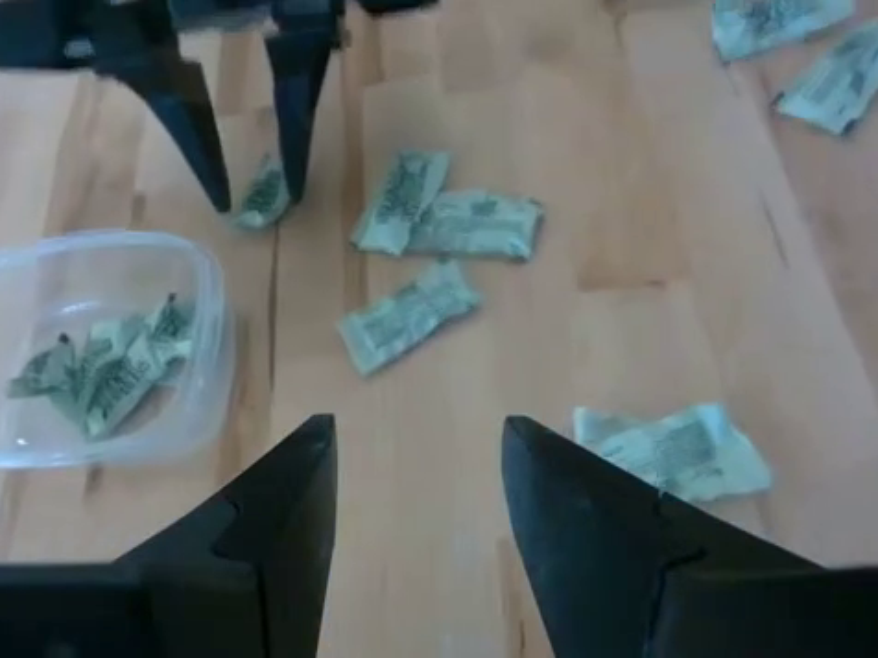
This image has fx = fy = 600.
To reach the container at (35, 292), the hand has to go left.
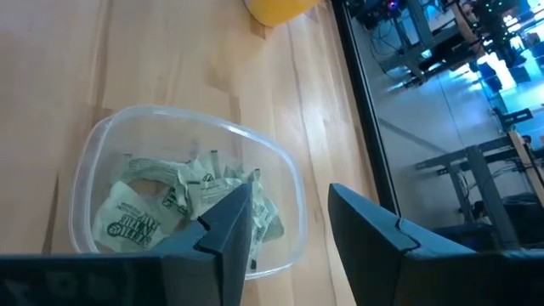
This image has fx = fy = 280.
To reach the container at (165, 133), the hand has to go left.
